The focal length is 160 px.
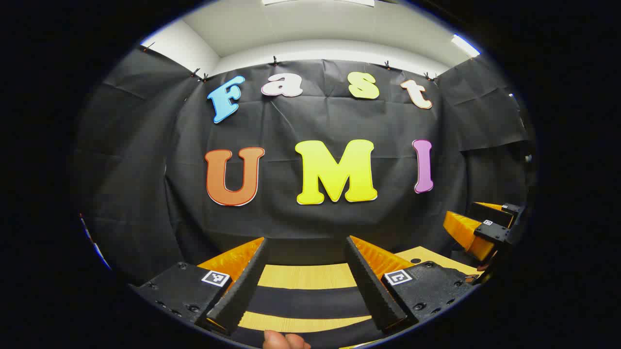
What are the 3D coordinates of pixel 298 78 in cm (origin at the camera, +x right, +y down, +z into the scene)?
(-6.2, -63.1, 70.8)

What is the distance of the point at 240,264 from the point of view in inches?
3.56

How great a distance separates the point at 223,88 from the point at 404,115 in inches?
41.23

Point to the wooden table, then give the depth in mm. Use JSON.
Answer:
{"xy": [305, 276], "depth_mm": 507}

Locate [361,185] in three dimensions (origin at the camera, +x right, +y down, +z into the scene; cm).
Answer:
(23.3, 4.0, 67.3)

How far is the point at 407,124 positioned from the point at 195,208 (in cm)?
121.9

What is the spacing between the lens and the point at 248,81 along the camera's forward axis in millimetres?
703

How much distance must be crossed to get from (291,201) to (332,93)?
0.673 meters

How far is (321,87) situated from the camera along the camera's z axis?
2.354 ft

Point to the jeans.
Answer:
(305, 302)

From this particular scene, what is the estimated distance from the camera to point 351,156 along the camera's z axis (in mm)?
686

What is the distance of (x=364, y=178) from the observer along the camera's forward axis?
2.209ft

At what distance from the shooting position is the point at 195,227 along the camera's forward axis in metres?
0.662

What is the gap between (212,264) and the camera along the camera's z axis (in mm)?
79

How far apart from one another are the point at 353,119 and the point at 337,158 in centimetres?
24.5

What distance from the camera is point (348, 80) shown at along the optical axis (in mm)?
710
